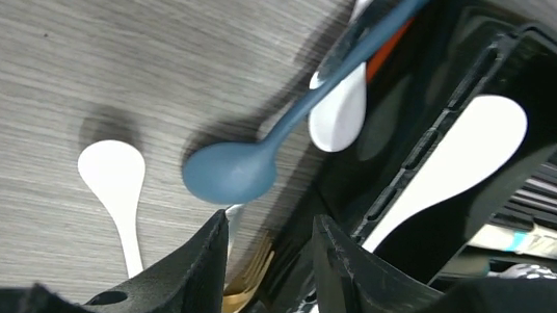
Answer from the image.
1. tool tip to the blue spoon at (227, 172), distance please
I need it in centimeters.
roughly 4.2 cm
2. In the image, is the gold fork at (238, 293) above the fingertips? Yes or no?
No.
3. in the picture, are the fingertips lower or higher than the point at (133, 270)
The fingertips are higher in the picture.
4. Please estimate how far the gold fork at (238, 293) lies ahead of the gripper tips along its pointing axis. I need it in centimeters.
I'd say 1.6 cm.
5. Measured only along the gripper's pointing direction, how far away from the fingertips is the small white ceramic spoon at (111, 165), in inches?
Still 1.0 in.
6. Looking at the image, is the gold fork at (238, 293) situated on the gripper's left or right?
Left, that's it.
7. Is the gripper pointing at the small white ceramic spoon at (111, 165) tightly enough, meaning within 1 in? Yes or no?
no
